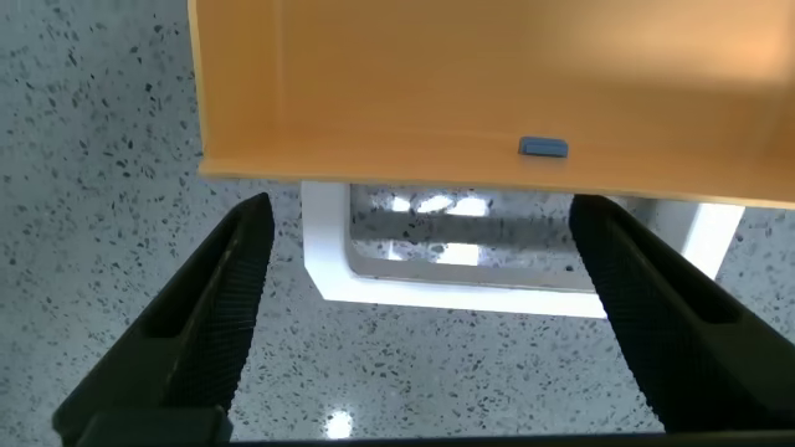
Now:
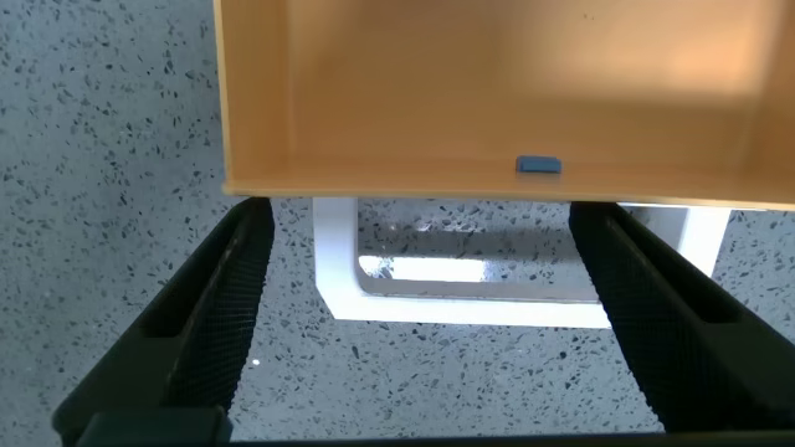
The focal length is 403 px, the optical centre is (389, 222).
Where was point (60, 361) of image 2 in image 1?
[10, 252]
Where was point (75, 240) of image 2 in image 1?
[17, 106]
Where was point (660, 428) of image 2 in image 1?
hidden
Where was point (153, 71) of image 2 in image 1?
out of view
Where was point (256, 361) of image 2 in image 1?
hidden
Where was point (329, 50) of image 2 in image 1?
out of view
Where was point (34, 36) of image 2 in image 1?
out of view
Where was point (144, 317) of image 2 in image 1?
on the gripper
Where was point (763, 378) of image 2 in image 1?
on the gripper
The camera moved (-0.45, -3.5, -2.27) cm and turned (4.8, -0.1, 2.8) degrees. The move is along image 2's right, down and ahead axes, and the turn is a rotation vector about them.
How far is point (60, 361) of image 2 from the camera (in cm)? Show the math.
Same point in image 1: (10, 252)
Lens distortion: small
Corrected for the turn = (10, 252) rotated by (-4.8, 0.1, -2.8) degrees = (10, 305)
Parallax in y = 305 - 361 = -56 px
Pixels from centre = 305 - 222 = 83 px
Depth = (focal length * move down - pixels from centre * move ahead) / parallax = (403 * (-3.5) - 83 * (-2.27)) / (-56) = (-1410.5 - (-188.41)) / (-56) = -1222.09 / (-56) = 21.8 cm
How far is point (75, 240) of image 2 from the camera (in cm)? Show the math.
Same point in image 1: (17, 106)
Lens distortion: small
Corrected for the turn = (17, 106) rotated by (-4.8, 0.1, -2.8) degrees = (21, 160)
Parallax in y = 160 - 240 = -80 px
Pixels from centre = 160 - 222 = -62 px
Depth = (focal length * move down - pixels from centre * move ahead) / parallax = (403 * (-3.5) - (-62) * (-2.27)) / (-80) = (-1410.5 - 140.74) / (-80) = -1551.24 / (-80) = 19.4 cm
